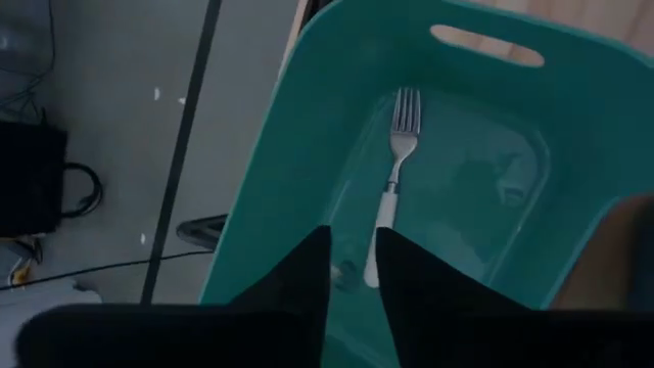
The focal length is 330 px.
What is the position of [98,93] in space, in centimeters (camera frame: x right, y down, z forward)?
(-123.8, -50.3, 175.9)

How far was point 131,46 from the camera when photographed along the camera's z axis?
1.65 meters

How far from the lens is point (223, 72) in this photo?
140.9 cm

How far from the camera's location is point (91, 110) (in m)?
1.79

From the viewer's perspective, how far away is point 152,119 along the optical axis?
1.59 m

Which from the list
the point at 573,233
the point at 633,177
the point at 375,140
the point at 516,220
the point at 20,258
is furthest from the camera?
the point at 20,258

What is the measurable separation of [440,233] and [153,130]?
1.65m

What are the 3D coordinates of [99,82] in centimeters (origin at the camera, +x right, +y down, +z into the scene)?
(-122.9, -56.2, 175.3)

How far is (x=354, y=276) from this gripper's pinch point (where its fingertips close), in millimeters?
198

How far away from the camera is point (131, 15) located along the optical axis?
5.383 feet

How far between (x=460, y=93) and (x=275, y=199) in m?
0.16

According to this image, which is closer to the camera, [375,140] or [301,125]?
[301,125]

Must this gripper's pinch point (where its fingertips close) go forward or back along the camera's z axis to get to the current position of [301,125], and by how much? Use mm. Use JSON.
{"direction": "forward", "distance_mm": 115}

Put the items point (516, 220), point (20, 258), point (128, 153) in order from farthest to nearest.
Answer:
point (20, 258) > point (128, 153) > point (516, 220)

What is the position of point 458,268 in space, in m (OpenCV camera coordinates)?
(0.104, 0.065, 0.264)

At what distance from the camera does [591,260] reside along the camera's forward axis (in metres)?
0.23

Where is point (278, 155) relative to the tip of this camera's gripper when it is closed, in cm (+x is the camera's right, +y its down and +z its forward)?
(-4.4, -4.0, 11.1)

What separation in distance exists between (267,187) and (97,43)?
2088 millimetres

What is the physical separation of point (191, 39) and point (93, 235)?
120.2cm

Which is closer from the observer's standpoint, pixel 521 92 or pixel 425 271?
pixel 425 271

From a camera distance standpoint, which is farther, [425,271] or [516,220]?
[516,220]

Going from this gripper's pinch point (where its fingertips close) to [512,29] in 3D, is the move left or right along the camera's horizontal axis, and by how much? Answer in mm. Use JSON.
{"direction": "right", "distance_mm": 74}

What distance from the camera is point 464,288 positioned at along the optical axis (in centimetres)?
6.5

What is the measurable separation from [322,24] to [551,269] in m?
0.19

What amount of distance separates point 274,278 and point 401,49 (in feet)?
0.64

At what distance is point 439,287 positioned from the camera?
0.07 metres

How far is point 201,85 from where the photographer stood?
1.46m
